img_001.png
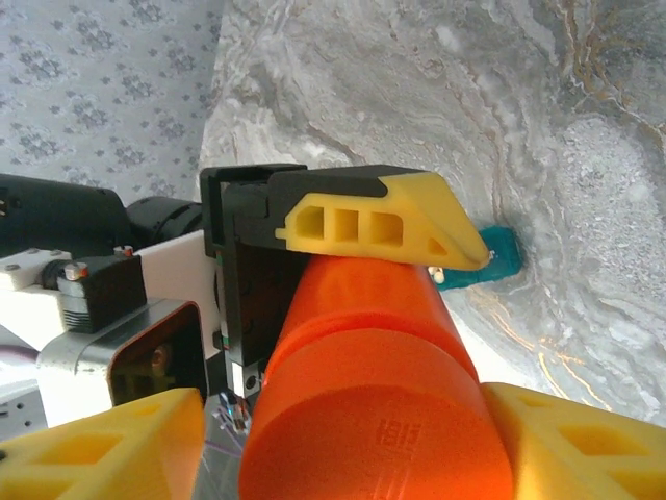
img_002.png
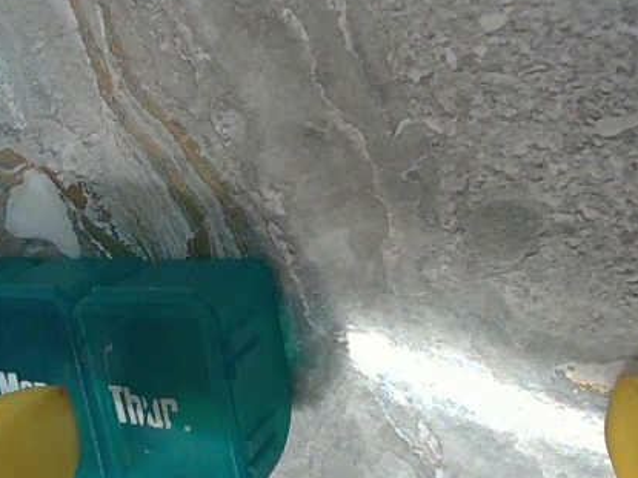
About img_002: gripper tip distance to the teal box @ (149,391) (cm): 3.2
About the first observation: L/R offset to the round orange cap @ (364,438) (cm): right: 0.4
